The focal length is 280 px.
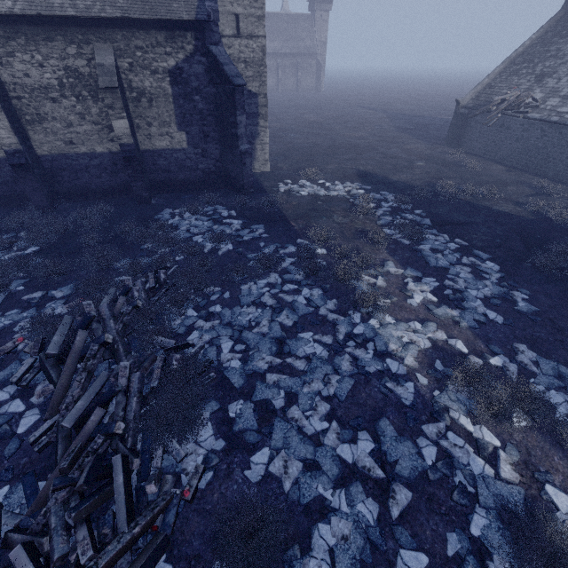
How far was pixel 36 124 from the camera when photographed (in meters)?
12.1

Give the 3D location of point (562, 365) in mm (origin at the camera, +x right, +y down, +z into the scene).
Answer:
(6517, 1902, 6652)

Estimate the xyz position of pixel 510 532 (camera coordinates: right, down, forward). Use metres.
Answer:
(3.43, 3.75, 4.29)

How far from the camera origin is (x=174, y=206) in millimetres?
13867

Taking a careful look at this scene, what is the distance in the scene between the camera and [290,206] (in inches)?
547

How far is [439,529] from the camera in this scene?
4.32m

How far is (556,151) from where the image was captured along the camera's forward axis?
16.7 m

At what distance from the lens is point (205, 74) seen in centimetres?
1262

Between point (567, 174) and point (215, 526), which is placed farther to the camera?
point (567, 174)

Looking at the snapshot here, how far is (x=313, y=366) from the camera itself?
6.52 meters

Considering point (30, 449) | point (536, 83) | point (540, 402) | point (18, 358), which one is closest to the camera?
point (30, 449)

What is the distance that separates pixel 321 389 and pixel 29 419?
5817 millimetres

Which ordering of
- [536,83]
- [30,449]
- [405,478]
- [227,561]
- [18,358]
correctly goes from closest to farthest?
[227,561], [405,478], [30,449], [18,358], [536,83]

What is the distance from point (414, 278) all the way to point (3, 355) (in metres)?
11.4

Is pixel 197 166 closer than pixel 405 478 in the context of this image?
No

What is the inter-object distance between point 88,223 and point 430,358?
1345 cm

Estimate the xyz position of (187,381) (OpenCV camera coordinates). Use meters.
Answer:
(-2.01, 2.03, 5.93)

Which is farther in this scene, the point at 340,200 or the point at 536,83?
the point at 536,83

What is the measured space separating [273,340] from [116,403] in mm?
3524

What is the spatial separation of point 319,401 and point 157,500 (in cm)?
319

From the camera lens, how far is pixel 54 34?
422 inches

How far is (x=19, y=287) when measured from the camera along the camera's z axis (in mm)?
8758

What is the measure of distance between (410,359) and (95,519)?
6569 millimetres
